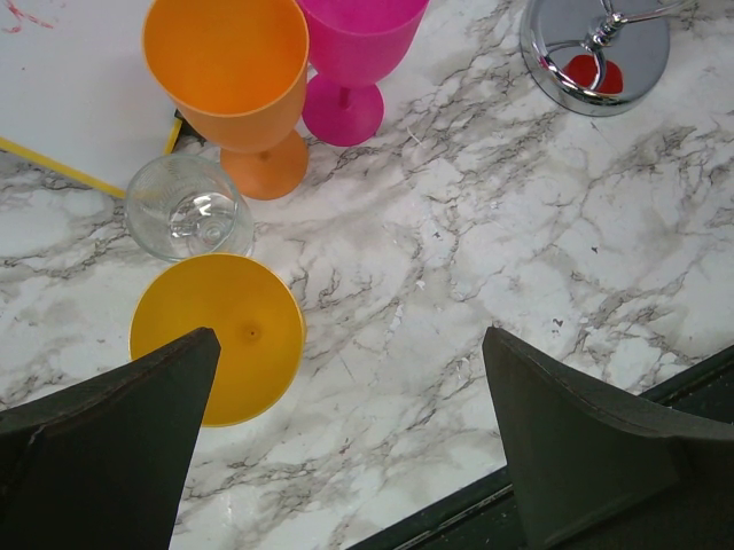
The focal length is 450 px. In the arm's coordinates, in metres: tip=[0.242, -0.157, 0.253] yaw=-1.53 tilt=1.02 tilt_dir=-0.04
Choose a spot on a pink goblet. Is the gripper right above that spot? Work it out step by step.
Pink goblet: pixel (360, 37)
Spot straight below the gripper: (327, 341)
Gap right in the picture ~ 0.010 m
Gap up in the picture ~ 0.162 m
Picture right, in the arm's axes = (cos(yaw), sin(yaw)) = (cos(-1.53), sin(-1.53)) = (0.041, -0.999)
Picture up, in the arm's axes = (-sin(yaw), cos(yaw)) = (0.999, 0.041)
Move = gap right * picture right + gap up * picture up = 0.010 * (0.041, -0.999) + 0.162 * (0.999, 0.041) = (0.162, -0.003) m
Goal = tip + move = (0.242, -0.157) + (0.162, -0.003) = (0.404, -0.160) m
Distance to move = sqrt(0.162**2 + (-0.003)**2) = 0.162 m
Lined up (within 0.02 m)? 0.162 >= 0.02, so no
